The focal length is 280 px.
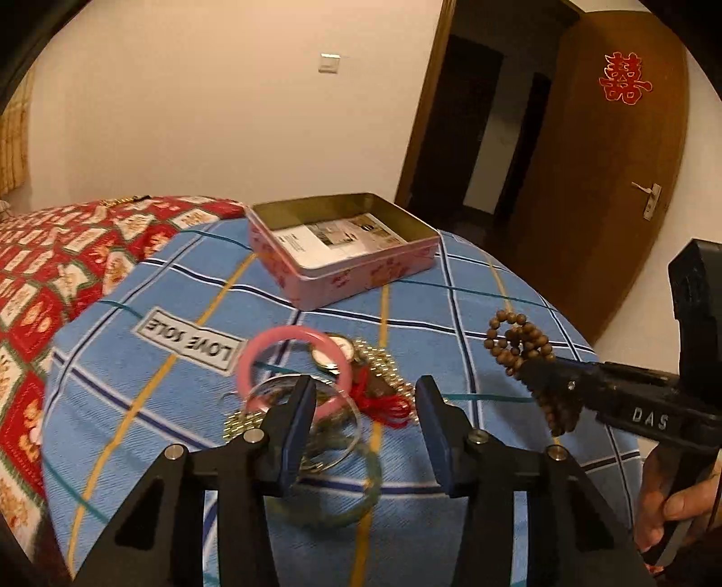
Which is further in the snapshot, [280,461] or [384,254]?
[384,254]

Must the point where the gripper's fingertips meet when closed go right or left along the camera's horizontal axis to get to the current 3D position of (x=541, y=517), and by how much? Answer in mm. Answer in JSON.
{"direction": "right", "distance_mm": 45}

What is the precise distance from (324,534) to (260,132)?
4.713ft

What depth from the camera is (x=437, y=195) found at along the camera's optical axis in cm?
280.4

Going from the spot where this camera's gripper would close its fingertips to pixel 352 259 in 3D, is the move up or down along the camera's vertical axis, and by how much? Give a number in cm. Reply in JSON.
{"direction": "up", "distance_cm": 8.1}

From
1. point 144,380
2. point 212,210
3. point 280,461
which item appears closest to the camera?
point 280,461

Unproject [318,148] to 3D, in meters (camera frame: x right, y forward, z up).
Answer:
(-0.214, 1.142, 0.772)

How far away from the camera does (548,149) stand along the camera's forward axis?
1139mm

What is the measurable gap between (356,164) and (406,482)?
1334 mm

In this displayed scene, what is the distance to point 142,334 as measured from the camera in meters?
0.17

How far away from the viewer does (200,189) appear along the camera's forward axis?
1.20m

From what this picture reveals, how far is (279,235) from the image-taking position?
0.34 metres

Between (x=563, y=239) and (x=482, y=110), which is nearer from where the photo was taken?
(x=563, y=239)

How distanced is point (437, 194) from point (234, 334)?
3029 mm

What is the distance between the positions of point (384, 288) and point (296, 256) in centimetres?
10.9

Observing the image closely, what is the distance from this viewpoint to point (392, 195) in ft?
4.31

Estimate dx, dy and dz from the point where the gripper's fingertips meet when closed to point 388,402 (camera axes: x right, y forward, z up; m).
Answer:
(0.016, 0.037, -0.023)

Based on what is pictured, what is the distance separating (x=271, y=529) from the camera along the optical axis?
0.342 feet

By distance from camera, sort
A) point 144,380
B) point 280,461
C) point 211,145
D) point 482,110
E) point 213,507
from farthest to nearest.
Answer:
point 482,110 > point 211,145 > point 144,380 > point 213,507 > point 280,461

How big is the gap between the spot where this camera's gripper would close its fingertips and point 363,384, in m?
0.05

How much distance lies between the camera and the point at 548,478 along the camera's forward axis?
5.1 centimetres

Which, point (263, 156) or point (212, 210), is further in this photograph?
point (263, 156)

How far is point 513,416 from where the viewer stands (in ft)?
0.64

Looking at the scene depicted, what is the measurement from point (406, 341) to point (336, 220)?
0.24m

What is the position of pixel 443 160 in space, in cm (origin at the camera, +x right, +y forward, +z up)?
(83.8, 253.7, 159.1)

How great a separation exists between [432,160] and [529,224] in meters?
1.60

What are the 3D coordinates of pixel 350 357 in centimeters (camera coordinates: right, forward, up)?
(-1.0, 20.4, -3.4)
